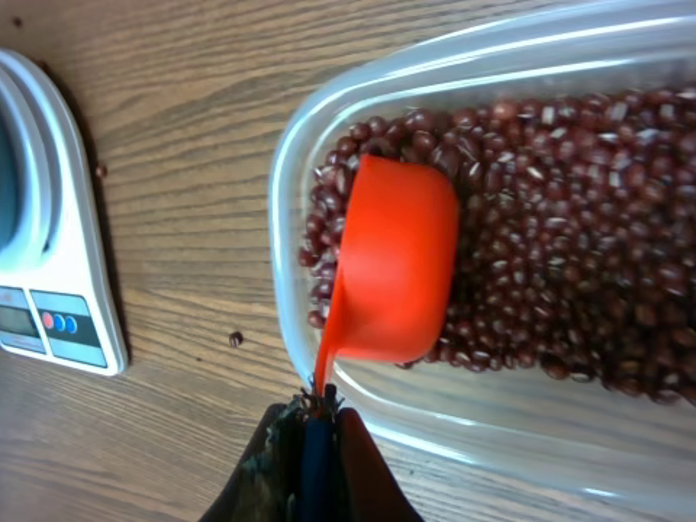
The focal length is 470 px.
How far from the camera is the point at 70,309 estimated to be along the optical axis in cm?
30.9

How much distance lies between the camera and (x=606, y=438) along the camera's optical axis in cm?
19.2

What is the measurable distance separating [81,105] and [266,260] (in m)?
0.164

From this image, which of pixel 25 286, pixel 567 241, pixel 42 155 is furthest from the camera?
pixel 25 286

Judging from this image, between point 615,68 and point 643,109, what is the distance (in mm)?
21

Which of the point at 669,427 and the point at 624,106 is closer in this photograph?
the point at 624,106

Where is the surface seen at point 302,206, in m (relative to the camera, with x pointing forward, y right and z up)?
(0.152, -0.015, 0.018)

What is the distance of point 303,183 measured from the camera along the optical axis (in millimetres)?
150

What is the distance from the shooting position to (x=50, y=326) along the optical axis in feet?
1.077

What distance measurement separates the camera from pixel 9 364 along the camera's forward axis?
40.7cm

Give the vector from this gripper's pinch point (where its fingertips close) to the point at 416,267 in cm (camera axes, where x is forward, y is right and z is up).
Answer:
(3.2, 2.3, 3.3)

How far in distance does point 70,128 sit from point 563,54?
0.904 feet

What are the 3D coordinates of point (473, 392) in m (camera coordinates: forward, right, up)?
(0.213, 0.056, -0.059)

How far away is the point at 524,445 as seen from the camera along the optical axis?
0.208 meters

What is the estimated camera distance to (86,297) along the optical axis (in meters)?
0.296

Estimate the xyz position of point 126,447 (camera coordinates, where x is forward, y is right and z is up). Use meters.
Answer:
(0.349, -0.168, -0.142)

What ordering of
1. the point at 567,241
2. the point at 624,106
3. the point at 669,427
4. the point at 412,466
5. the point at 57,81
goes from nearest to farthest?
the point at 624,106 < the point at 567,241 < the point at 669,427 < the point at 412,466 < the point at 57,81

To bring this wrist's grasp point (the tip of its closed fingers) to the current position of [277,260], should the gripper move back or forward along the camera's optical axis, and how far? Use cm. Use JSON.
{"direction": "forward", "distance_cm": 5.8}

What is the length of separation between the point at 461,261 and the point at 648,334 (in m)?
0.060

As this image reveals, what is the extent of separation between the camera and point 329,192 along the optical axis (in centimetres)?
15.2

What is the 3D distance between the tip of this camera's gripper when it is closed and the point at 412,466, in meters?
0.161

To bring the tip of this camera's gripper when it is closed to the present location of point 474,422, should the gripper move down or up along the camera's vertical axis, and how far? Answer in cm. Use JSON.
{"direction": "down", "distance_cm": 3.9}

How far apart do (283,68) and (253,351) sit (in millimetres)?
152

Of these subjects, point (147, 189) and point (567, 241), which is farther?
point (147, 189)

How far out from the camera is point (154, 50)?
25.2 centimetres

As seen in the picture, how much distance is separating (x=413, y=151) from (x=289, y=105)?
0.094 m

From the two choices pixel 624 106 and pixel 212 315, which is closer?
pixel 624 106
